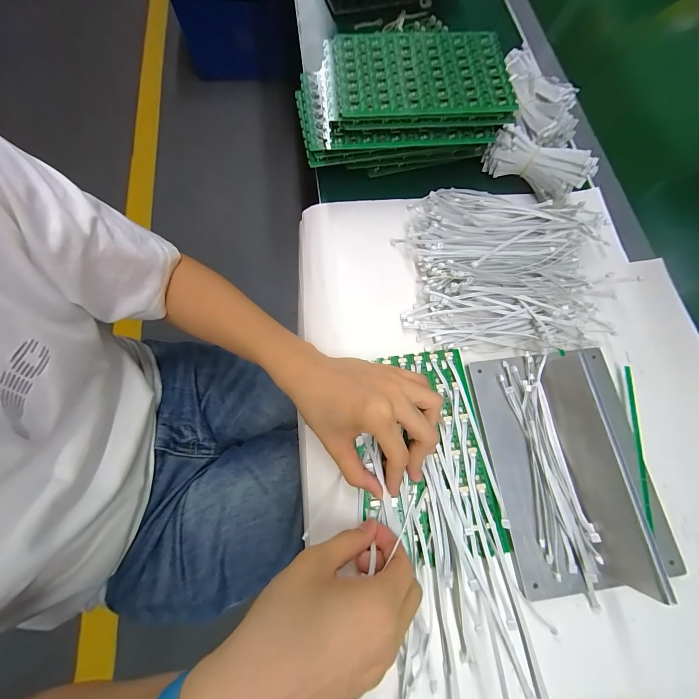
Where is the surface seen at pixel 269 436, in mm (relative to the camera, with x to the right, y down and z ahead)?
(-112, 121, 408)

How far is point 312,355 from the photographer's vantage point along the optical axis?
0.907 ft

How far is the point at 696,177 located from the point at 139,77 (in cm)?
213.9

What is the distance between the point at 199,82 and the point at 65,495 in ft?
6.298

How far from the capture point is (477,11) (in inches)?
18.75

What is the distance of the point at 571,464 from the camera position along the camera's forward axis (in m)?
0.262

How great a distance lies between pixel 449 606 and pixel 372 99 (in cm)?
47.5

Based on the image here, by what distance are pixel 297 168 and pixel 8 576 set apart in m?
1.783

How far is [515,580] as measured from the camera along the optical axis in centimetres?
24.3

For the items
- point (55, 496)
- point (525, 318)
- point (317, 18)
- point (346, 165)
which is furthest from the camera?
point (317, 18)

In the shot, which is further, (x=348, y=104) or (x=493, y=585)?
(x=348, y=104)

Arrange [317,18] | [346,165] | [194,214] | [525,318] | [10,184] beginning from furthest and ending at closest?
[194,214] > [317,18] > [346,165] > [525,318] > [10,184]

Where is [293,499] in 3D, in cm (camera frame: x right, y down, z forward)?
(-6.4, 17.3, 33.9)

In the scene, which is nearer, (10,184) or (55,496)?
(10,184)

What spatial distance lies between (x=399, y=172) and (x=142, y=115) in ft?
6.183

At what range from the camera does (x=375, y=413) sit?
220 mm

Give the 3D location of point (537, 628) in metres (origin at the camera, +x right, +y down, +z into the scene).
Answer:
(0.150, 0.223, 0.234)

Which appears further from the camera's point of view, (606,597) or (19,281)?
(606,597)

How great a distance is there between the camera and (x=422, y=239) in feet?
1.066

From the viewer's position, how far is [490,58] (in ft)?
1.056

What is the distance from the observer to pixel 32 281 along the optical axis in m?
0.223

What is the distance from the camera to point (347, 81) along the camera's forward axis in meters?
0.316

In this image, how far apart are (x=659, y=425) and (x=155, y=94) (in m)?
2.296
